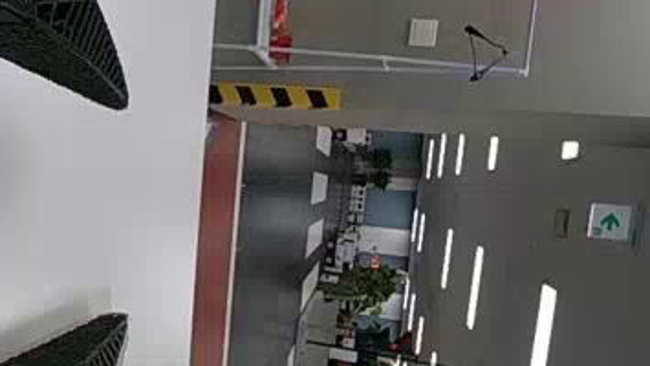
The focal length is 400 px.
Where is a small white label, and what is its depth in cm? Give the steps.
Location: (610, 226)
Edges: (609, 238), (612, 205)
Apparent span = sqrt((612 - 609)^2 + (238 - 205)^2) = 33 px
Physical span: about 21.3 cm
Depth = focal length * physical span / apparent span = 400 * 21.3 / 33 = 258.2 cm
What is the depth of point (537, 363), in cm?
365.0
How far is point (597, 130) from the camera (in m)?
2.018
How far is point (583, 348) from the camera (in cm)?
298.9
